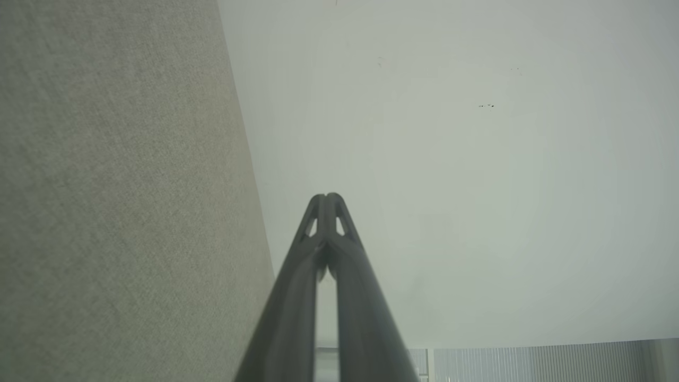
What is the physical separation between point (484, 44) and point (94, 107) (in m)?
0.651

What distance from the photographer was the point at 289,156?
0.670m

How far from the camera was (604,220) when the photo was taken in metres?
0.798

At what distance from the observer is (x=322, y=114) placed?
2.010ft

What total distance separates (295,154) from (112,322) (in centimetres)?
53.6

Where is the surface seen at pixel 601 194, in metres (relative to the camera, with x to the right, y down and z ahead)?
(0.802, 0.039, 0.752)

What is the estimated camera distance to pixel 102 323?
151 millimetres

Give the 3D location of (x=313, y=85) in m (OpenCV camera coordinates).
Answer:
(-0.056, -0.217, 0.576)

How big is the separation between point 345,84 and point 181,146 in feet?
1.399

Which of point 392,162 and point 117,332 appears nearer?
point 117,332

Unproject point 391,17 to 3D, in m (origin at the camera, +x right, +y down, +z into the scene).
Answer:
(0.105, -0.330, 0.510)

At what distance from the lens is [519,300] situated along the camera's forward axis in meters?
0.989

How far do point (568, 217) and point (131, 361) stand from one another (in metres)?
1.076

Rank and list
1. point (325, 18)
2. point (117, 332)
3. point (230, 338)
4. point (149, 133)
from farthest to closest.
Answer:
point (325, 18) → point (230, 338) → point (149, 133) → point (117, 332)

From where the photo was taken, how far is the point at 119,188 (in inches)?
6.38

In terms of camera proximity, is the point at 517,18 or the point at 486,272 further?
the point at 486,272

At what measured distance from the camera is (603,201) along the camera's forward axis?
76.4 centimetres

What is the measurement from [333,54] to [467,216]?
0.602m

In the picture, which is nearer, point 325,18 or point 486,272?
point 325,18

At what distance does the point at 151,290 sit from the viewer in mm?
190

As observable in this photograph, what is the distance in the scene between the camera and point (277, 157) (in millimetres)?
671

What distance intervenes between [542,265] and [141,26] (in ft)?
3.991

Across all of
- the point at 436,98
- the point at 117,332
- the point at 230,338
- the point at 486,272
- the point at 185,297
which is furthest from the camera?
the point at 486,272
